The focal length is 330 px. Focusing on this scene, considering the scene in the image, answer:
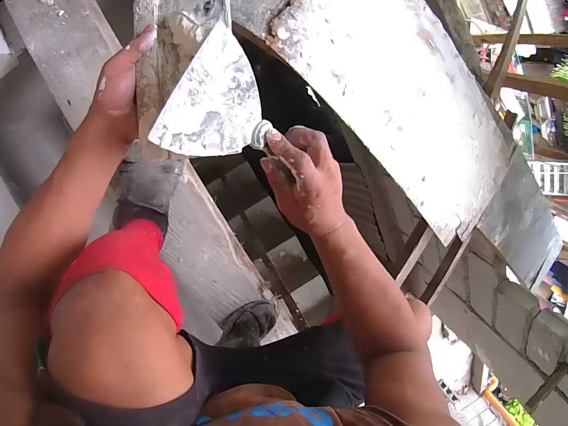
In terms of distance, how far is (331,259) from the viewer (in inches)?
16.73

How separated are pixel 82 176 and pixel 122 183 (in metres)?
0.235

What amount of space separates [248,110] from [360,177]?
5.672ft

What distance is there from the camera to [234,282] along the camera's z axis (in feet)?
2.367

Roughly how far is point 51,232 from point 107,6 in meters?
0.478

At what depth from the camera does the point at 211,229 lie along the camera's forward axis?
25.85 inches

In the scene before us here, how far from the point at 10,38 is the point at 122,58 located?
0.412 m

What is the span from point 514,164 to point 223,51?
0.954 meters

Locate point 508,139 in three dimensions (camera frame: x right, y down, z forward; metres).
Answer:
(0.684, -0.208, 0.800)

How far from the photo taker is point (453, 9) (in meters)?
0.720

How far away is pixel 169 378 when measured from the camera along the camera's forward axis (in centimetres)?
18.7

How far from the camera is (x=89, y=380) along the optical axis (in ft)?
0.509

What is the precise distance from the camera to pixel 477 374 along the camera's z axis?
9.959 feet

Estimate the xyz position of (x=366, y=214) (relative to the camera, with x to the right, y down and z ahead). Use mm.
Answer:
(538, 13, 2085)

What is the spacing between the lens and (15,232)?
261 mm

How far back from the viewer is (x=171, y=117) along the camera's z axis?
0.277 metres

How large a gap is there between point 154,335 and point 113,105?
0.778 ft

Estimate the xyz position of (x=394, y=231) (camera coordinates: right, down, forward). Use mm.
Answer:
(737, 128, 2107)
